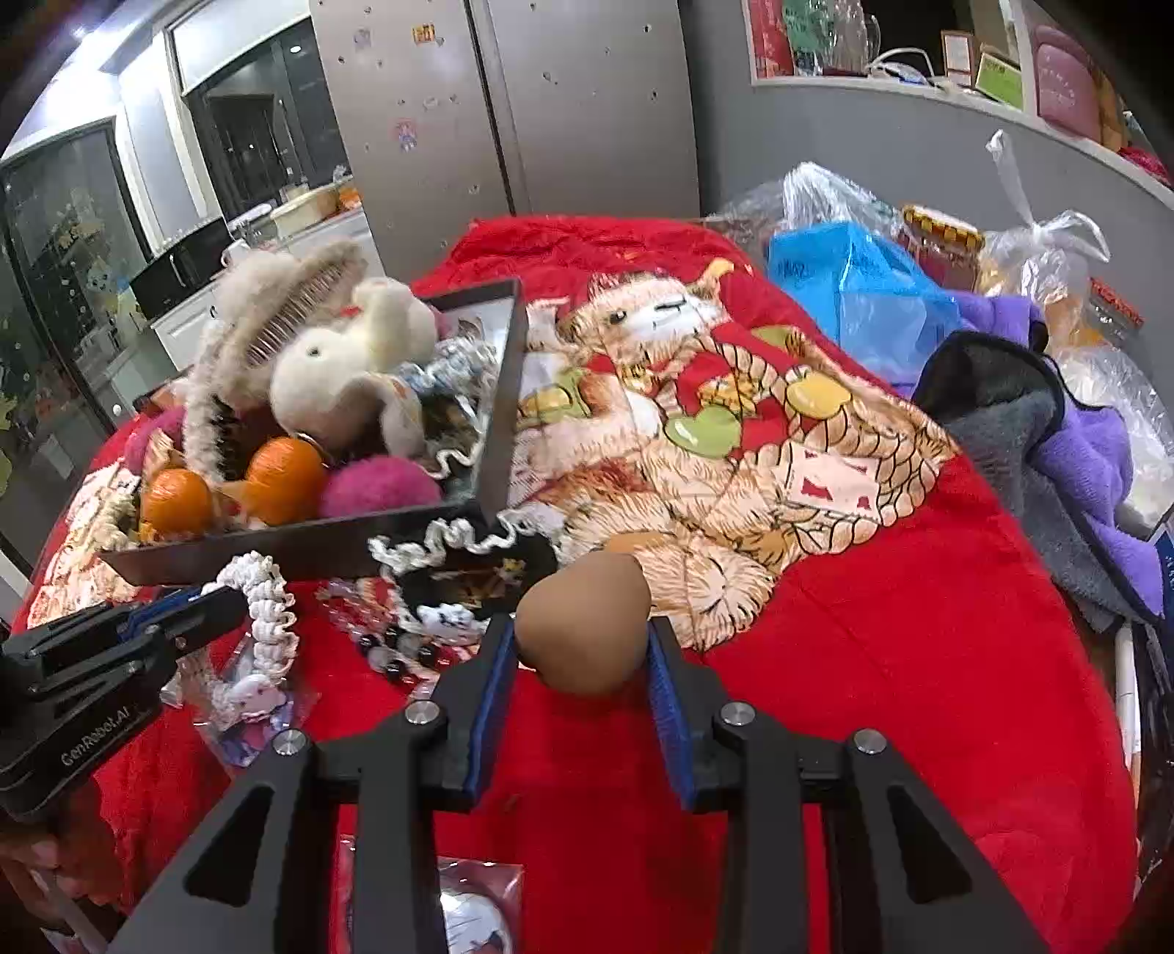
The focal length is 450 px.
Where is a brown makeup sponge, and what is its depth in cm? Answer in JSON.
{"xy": [584, 632], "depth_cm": 10.6}
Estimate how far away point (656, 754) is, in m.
0.12
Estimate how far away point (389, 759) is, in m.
0.06
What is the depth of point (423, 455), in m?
0.20
